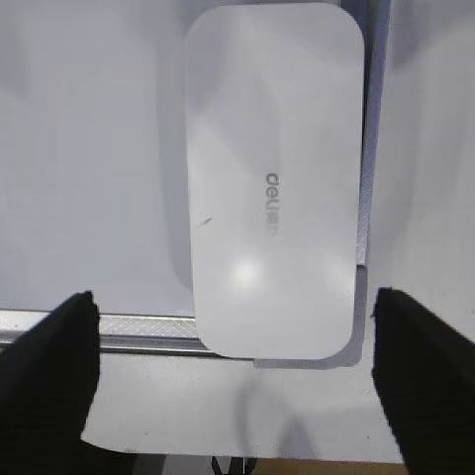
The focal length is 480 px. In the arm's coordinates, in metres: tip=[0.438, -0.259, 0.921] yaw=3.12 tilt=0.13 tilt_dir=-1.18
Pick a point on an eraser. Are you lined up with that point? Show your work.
Eraser: pixel (275, 177)
Going straight down, the gripper lands at: (239, 235)
Offset right in the picture ≈ 0.014 m
Offset up in the picture ≈ 0.021 m
Picture right, in the arm's axes = (cos(yaw), sin(yaw)) = (cos(3.12), sin(3.12)) = (-1.000, 0.022)
Picture up, in the arm's axes = (-sin(yaw), cos(yaw)) = (-0.022, -1.000)
Move = offset right × picture right + offset up × picture up = 0.014 × (-1.000, 0.022) + 0.021 × (-0.022, -1.000) = (-0.014, -0.021) m
New position = tip + move = (0.438, -0.259) + (-0.014, -0.021) = (0.424, -0.280) m
Length of the move = √((-0.014)² + (-0.021)²) = 0.025 m
Lined up (within 0.02 m)? 0.025 ≥ 0.02, so no
